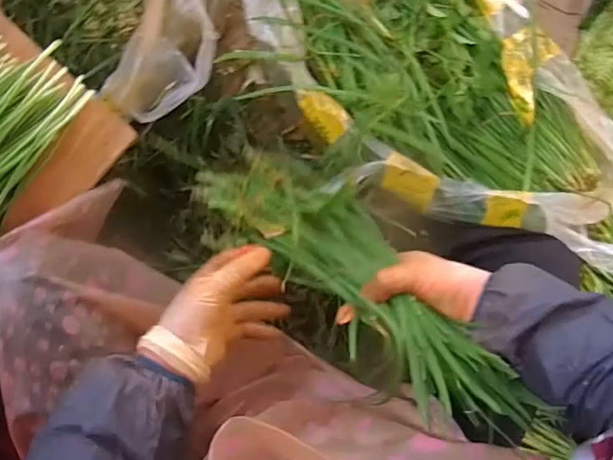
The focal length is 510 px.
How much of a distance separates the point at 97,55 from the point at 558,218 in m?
0.731

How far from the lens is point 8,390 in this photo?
0.366 m

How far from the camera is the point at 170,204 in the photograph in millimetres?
757

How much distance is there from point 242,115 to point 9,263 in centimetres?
53.0

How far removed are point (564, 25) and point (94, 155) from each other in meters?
1.262

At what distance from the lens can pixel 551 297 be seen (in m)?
0.348

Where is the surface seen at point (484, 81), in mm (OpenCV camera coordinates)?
(243, -198, 633)

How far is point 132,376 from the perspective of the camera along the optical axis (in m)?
0.347

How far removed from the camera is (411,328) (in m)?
0.382

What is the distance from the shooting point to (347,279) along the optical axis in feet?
1.426

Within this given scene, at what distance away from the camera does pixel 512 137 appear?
64.6 cm

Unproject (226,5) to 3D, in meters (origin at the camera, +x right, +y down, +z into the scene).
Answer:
(-0.149, -0.413, 0.860)

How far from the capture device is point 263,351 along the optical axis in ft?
1.582

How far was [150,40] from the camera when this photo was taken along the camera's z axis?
2.354ft

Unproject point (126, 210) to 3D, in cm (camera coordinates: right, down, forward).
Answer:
(-28.5, -2.7, 76.2)
